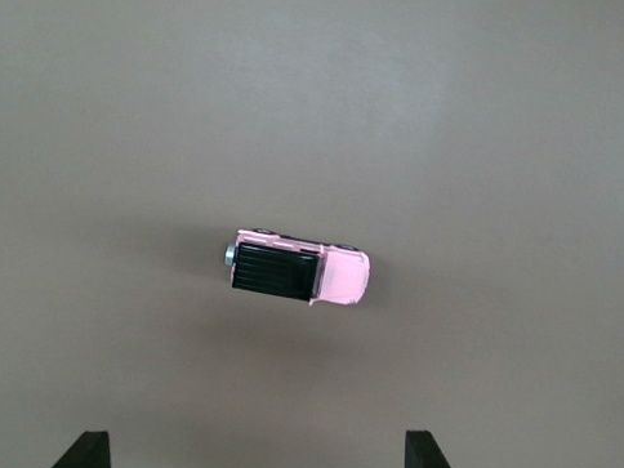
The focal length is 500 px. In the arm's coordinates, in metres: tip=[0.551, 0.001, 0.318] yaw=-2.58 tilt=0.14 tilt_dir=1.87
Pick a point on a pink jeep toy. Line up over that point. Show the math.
Pink jeep toy: pixel (273, 264)
Where the gripper would land: (289, 251)
Error right in the picture ≈ -0.014 m
Error up in the picture ≈ -0.011 m
Picture right, in the arm's axes = (cos(yaw), sin(yaw)) = (cos(-2.58), sin(-2.58)) = (-0.846, -0.533)
Picture up, in the arm's axes = (-sin(yaw), cos(yaw)) = (0.533, -0.846)
Move = error right × picture right + error up × picture up = -0.014 × (-0.846, -0.533) + (-0.011) × (0.533, -0.846) = (0.006, 0.017) m
Target = tip + move = (0.551, 0.001) + (0.006, 0.017) = (0.557, 0.018) m
Distance to move = √(0.006² + 0.017²) = 0.018 m
Lined up to begin with (within 0.02 m)? 0.018 < 0.02, so yes
